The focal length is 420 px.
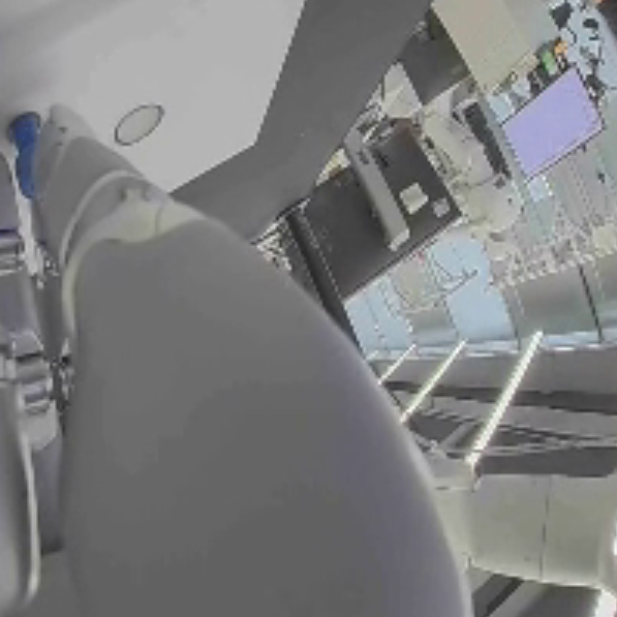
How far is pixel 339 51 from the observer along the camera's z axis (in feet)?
0.780

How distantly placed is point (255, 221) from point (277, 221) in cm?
7.6

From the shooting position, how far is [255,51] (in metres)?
0.171

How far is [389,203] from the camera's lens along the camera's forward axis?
129.4 cm

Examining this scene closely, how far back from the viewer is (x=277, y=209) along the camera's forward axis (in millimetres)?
530

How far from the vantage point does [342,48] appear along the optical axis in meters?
0.236

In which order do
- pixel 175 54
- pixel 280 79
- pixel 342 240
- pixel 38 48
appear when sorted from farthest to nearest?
pixel 342 240 → pixel 280 79 → pixel 175 54 → pixel 38 48

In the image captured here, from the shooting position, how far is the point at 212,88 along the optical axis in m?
0.173

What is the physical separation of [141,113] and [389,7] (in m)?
0.162

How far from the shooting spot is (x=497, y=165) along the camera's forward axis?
283.3 centimetres

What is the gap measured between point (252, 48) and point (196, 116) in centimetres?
3.8

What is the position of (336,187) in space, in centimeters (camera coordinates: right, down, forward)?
(9.8, -31.0, 137.1)

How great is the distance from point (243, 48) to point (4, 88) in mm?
102

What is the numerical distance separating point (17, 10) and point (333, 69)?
21.2 centimetres

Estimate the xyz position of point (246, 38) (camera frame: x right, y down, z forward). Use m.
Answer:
(-0.021, -0.088, 0.157)

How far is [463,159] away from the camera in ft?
9.389

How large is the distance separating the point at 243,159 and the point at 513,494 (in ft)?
1.300

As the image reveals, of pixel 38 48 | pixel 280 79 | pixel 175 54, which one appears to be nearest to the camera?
pixel 38 48

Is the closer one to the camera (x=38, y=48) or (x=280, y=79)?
(x=38, y=48)

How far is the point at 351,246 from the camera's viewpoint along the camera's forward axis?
1.345 metres

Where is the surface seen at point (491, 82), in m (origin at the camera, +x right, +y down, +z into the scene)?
(0.974, -0.866, 1.982)

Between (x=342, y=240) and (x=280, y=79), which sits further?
(x=342, y=240)

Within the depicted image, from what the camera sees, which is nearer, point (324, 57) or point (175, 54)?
point (175, 54)
